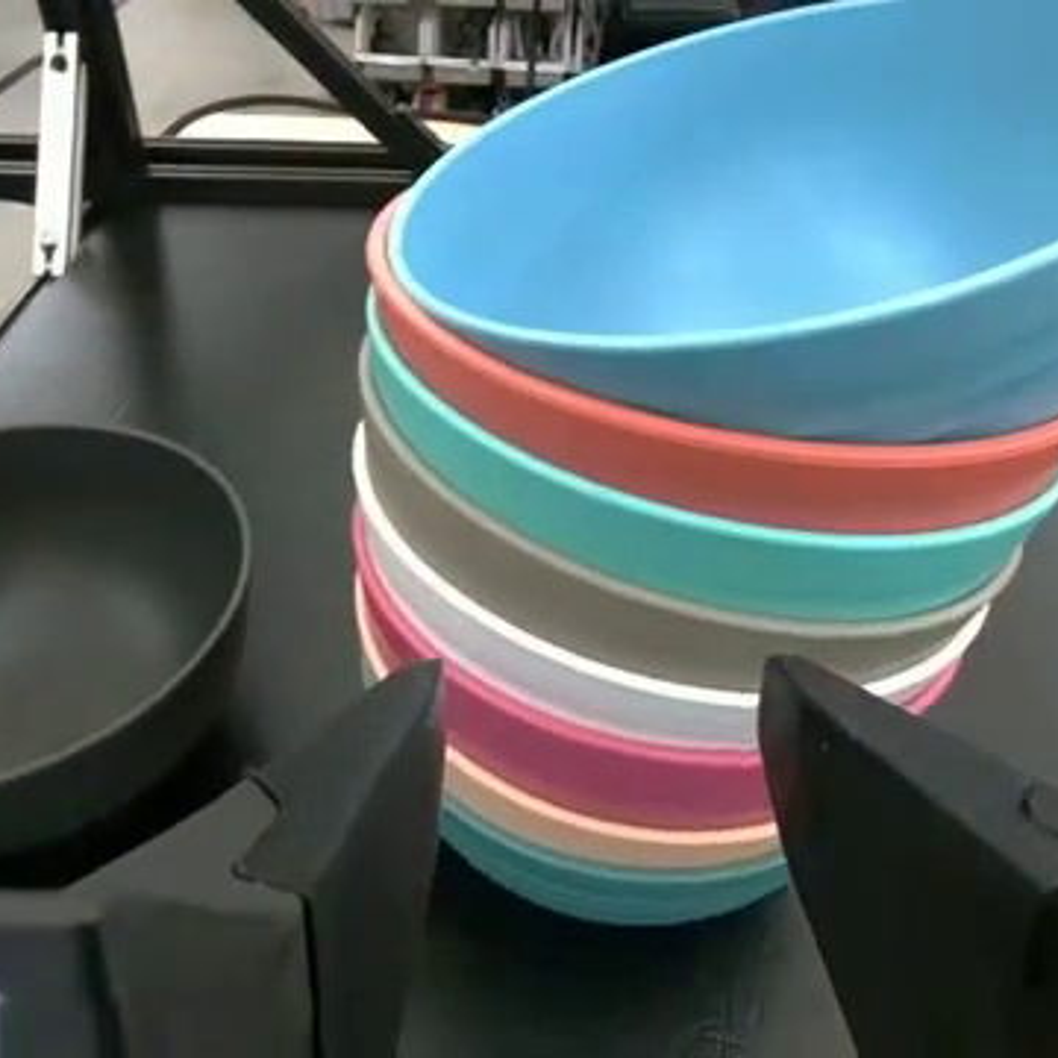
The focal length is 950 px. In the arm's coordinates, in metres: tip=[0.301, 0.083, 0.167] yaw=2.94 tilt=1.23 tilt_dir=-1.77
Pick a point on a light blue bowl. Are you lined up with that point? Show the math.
Light blue bowl: pixel (574, 886)
Going straight down, the gripper lands: below the picture
Error right in the picture: about 0.004 m
Error up in the picture: about 0.043 m
Picture right, in the arm's axes = (cos(yaw), sin(yaw)) = (cos(2.94), sin(2.94)) = (-0.980, 0.200)
Picture up, in the arm's axes = (-sin(yaw), cos(yaw)) = (-0.200, -0.980)
Move = error right * picture right + error up * picture up = 0.004 * (-0.980, 0.200) + 0.043 * (-0.200, -0.980) = (-0.013, -0.041) m
Goal = tip + move = (0.301, 0.083) + (-0.013, -0.041) = (0.288, 0.042) m
Length of the move = sqrt((-0.013)^2 + (-0.041)^2) = 0.043 m
Lined up (within 0.02 m)? 0.043 >= 0.02, so no
